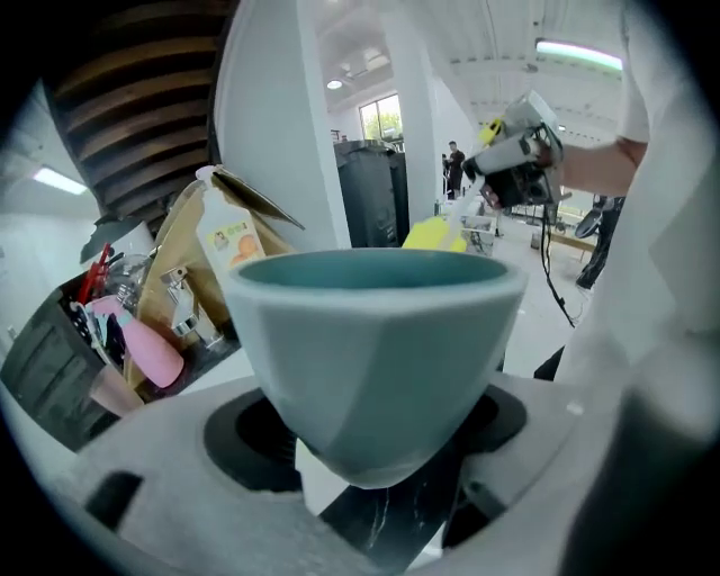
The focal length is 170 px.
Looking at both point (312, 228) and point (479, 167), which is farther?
point (312, 228)

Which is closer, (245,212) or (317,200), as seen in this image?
(245,212)

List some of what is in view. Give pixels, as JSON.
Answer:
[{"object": "cup", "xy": [378, 336]}]

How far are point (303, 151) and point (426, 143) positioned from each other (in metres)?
0.923

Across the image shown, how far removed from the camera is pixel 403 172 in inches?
51.41

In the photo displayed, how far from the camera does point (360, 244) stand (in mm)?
1109

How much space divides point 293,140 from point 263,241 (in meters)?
0.695

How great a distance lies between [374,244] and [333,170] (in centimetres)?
55.2

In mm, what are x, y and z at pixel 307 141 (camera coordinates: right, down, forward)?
(-256, -656, 613)

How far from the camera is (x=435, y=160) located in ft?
3.407

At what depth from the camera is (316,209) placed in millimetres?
813

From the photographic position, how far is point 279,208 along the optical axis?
1.141 feet

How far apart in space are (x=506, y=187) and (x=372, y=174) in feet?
3.249

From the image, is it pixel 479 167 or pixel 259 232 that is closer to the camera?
pixel 479 167

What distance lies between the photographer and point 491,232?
0.756m

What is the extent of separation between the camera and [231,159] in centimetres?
120.3

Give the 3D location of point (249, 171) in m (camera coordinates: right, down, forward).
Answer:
(-0.936, -0.931, 1.074)

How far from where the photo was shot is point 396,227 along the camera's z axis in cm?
135.7
